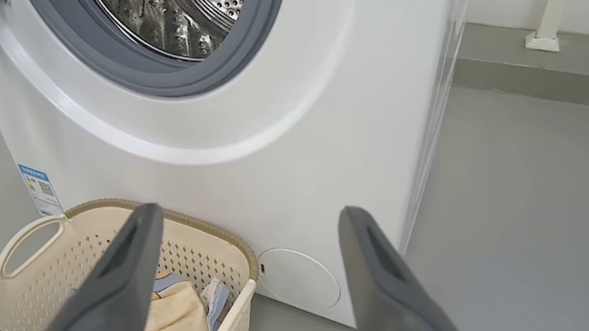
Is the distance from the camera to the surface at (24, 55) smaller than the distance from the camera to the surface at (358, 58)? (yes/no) no
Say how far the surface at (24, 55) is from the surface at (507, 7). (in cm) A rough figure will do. around 105 cm
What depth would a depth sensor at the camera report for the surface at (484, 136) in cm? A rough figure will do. around 93 cm
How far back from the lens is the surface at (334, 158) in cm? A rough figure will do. around 41 cm
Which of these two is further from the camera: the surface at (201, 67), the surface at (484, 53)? the surface at (484, 53)
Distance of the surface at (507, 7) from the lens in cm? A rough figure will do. around 111 cm
